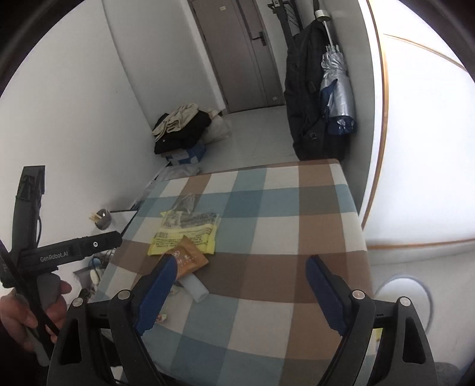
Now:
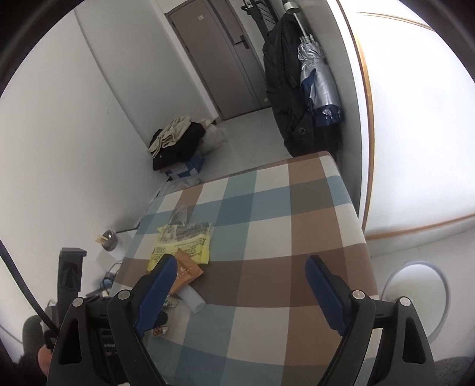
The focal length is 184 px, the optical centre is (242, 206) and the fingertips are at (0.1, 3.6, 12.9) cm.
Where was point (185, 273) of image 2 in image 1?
[190, 261]
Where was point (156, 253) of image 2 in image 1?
[159, 237]
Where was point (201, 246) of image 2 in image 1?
[208, 236]
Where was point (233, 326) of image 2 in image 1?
[236, 318]
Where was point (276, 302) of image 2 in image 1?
[280, 297]
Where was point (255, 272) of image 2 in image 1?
[261, 267]
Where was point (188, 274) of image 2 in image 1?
[193, 262]
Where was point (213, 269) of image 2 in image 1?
[219, 259]
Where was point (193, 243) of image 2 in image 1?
[199, 232]
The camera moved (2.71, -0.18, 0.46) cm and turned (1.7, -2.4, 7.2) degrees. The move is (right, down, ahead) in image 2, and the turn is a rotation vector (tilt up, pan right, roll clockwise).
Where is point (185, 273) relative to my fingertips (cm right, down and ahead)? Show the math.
In image 1: (190, 261)
Lens distortion: too large to triangulate
Estimated depth ≈ 23.6 cm
Right of the camera ≈ -7.9 cm
Down from the camera ≈ 9.4 cm
From the fingertips = (right, down, depth) - fingertips = (-7.9, 9.4, 23.6) - (0.1, 3.6, 12.9) = (-8.0, 5.8, 10.7) cm
Between the fingers? no
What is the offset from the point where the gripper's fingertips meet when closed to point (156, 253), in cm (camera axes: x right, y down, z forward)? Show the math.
In image 1: (159, 237)
Lens distortion: too large to triangulate
Estimated depth ≈ 29.7 cm
Right of the camera ≈ -15.4 cm
Down from the camera ≈ 8.4 cm
From the fingertips = (right, down, depth) - fingertips = (-15.4, 8.4, 29.7) - (0.1, 3.6, 12.9) = (-15.5, 4.8, 16.8) cm
Between the fingers? no
